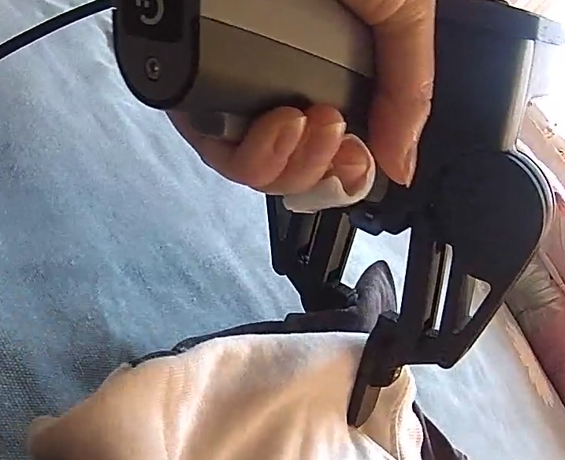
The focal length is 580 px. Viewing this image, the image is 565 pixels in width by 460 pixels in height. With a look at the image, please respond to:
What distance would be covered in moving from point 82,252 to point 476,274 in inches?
6.48

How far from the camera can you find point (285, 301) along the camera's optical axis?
346 mm

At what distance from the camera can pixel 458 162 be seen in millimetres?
197

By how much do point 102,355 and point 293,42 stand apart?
143 mm

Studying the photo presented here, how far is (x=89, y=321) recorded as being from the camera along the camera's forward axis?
0.223 m

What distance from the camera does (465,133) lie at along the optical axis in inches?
7.57

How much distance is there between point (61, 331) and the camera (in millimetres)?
208

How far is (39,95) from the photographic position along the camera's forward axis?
1.046 feet

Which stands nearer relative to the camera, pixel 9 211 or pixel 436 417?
pixel 9 211

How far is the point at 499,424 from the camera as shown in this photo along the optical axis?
54.0 centimetres

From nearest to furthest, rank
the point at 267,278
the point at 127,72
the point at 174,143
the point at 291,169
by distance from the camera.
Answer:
the point at 127,72, the point at 291,169, the point at 267,278, the point at 174,143

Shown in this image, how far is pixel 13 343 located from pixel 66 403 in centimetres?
2.9

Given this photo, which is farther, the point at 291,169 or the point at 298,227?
the point at 298,227

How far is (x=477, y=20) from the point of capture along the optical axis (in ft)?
0.568

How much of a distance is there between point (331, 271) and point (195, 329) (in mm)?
68

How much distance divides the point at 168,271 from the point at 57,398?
109 millimetres

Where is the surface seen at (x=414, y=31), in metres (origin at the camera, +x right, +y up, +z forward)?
(0.038, 0.056, 0.155)

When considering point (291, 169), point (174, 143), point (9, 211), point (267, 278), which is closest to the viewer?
point (291, 169)

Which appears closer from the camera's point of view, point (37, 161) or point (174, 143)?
point (37, 161)

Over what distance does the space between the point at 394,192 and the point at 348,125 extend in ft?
0.190

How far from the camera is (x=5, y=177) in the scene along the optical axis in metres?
0.249

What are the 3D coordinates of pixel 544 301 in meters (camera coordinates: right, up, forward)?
(0.473, -0.101, 0.973)

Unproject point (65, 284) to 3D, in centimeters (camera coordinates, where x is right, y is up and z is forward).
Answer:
(-8.8, -2.1, 22.8)
